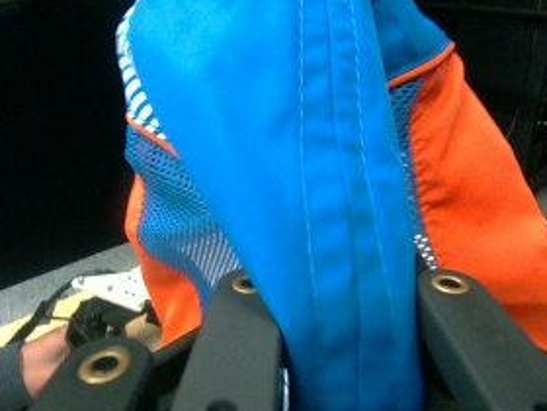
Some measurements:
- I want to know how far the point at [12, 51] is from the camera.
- 1039 mm
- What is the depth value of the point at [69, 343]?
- 436 mm
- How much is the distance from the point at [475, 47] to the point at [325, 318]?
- 1723 mm
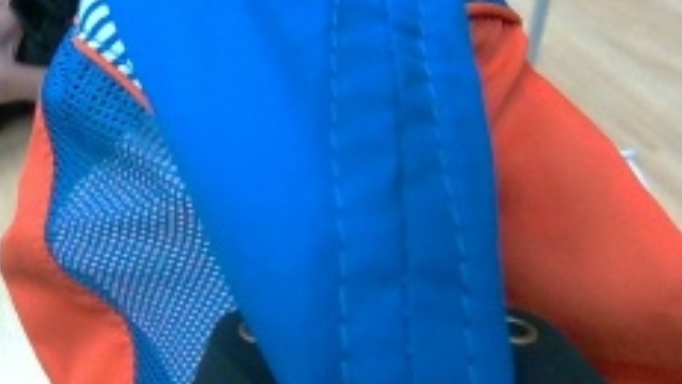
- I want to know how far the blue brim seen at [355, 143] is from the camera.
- 73 mm
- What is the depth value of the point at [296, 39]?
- 80 mm
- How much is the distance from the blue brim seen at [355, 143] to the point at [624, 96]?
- 390 mm
